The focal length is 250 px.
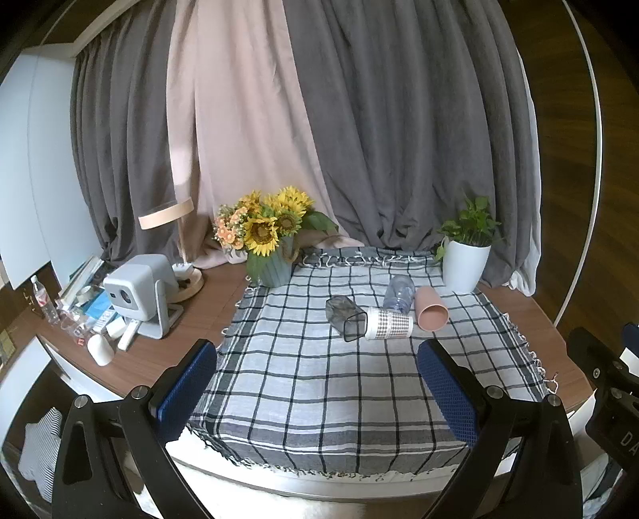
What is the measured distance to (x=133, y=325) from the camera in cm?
40.2

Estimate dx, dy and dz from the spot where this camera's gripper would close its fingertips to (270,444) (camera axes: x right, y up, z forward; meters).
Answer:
(-0.052, -0.166, 0.099)

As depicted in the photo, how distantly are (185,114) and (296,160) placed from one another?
333mm

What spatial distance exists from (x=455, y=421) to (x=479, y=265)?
45.4cm

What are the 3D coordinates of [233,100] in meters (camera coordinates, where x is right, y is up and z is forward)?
(-0.192, 0.398, 0.450)

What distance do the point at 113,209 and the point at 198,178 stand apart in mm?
331

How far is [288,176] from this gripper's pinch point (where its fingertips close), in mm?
475

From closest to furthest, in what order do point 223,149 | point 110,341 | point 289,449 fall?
point 289,449, point 110,341, point 223,149

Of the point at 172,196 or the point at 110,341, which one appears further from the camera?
the point at 172,196

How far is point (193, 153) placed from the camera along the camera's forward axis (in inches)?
21.11

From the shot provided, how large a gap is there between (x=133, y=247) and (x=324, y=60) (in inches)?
31.20

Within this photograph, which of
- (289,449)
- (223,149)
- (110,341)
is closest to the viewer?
(289,449)

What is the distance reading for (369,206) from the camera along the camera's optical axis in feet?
1.695

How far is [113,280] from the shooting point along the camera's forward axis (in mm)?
362

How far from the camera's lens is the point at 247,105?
456 mm

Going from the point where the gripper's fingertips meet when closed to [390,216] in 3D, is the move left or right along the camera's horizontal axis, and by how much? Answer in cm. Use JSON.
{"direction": "right", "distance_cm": 17.0}

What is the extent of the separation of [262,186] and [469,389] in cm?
56.8

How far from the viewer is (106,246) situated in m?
0.631

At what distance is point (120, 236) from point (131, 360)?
481 mm

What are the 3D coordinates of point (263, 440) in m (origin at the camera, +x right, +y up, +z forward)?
(-0.061, -0.197, 0.233)

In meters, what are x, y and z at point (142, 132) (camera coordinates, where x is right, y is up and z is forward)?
(-0.488, 0.391, 0.480)

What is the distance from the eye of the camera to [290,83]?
424 mm

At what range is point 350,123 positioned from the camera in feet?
1.392

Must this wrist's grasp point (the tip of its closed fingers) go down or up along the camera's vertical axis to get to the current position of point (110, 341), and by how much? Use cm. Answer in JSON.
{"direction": "down", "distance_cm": 11.3}

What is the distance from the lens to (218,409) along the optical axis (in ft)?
0.859

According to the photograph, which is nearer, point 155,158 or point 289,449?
point 289,449

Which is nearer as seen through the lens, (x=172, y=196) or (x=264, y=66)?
(x=264, y=66)
